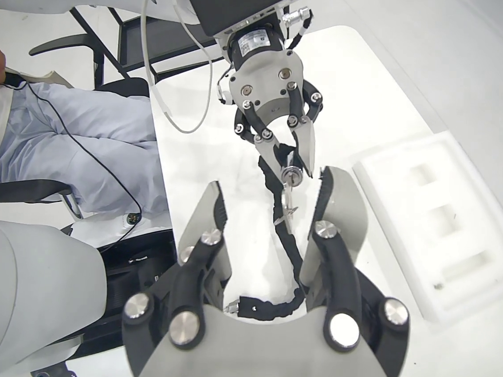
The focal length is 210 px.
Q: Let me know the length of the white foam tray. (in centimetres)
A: 31.7
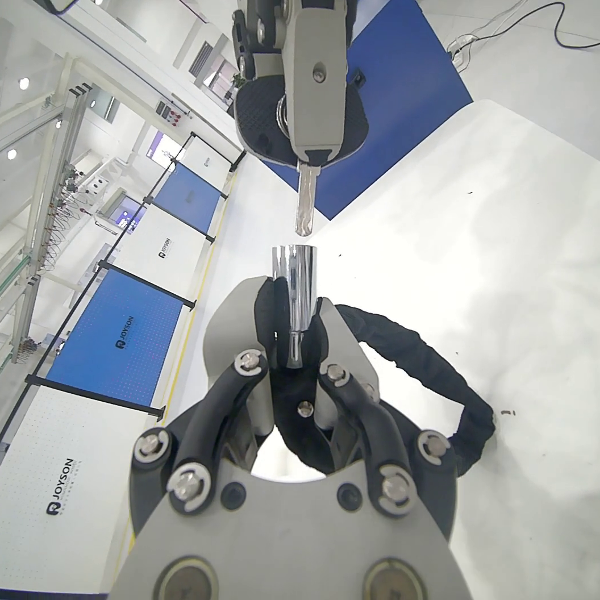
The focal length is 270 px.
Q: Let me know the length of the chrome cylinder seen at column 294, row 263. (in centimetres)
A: 5.1
